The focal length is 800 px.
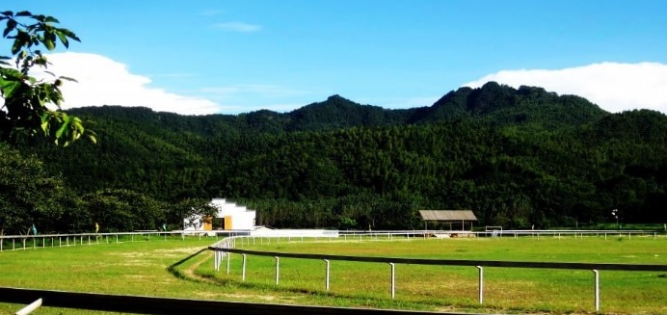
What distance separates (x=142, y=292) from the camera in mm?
18151

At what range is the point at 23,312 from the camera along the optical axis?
6.94 meters

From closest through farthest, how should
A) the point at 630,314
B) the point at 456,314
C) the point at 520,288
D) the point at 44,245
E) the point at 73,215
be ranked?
1. the point at 456,314
2. the point at 630,314
3. the point at 520,288
4. the point at 44,245
5. the point at 73,215

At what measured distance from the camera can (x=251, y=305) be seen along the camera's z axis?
22.9 feet

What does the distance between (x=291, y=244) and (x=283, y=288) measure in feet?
157

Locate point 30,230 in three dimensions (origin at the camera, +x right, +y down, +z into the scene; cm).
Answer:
(-2502, 605, 6602)

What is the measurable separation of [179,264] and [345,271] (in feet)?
21.4

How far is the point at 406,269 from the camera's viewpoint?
3111 centimetres

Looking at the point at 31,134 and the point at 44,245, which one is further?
the point at 44,245

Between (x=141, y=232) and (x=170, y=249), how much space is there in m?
23.0

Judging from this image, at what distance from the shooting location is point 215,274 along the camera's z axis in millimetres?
24851

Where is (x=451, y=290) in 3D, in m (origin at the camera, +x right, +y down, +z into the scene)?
(3.09, 3.48, 20.87)

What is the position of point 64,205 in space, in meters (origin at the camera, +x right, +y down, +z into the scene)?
(-23.44, 4.19, 69.58)

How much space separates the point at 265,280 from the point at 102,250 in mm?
26721

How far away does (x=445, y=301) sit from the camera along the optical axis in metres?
16.9

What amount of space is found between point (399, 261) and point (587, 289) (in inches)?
227

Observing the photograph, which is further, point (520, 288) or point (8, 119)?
point (520, 288)

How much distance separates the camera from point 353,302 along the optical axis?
16587mm

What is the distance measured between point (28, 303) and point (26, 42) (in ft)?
9.56

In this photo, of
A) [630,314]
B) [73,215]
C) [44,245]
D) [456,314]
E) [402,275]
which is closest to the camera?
[456,314]

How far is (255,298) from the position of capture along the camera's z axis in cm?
1749

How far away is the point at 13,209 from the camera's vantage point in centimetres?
5883

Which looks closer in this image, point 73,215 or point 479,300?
point 479,300
